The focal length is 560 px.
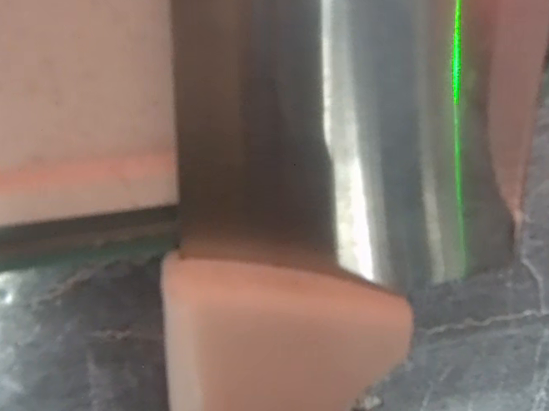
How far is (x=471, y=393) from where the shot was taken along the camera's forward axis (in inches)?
4.27

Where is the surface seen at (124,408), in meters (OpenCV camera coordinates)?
(-0.025, 0.031, 0.094)

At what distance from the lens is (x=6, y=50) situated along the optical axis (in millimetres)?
61

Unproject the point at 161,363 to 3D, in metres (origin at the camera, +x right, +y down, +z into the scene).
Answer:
(-0.018, 0.024, 0.092)

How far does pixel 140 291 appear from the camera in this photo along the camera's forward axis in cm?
8.6

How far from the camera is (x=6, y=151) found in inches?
2.59

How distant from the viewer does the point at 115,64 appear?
64 mm

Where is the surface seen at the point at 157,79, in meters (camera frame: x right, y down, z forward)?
(-0.014, -0.014, 0.066)

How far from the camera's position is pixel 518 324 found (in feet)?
0.339

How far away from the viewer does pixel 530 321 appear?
103mm

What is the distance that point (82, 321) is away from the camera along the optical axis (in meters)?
0.086

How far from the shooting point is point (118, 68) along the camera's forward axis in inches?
2.53
